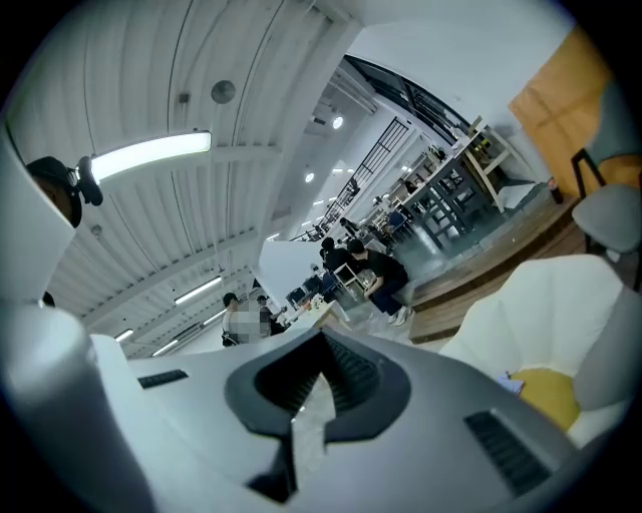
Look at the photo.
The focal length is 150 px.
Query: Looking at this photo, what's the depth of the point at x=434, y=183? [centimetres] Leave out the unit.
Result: 118.2
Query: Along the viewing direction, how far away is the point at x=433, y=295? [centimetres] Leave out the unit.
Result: 101.2
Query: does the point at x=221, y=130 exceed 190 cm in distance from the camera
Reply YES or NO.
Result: NO
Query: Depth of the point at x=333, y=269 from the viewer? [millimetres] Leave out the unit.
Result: 2133
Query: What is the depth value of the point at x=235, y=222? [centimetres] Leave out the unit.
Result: 214.7
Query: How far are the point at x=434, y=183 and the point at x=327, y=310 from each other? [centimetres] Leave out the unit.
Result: 161.1
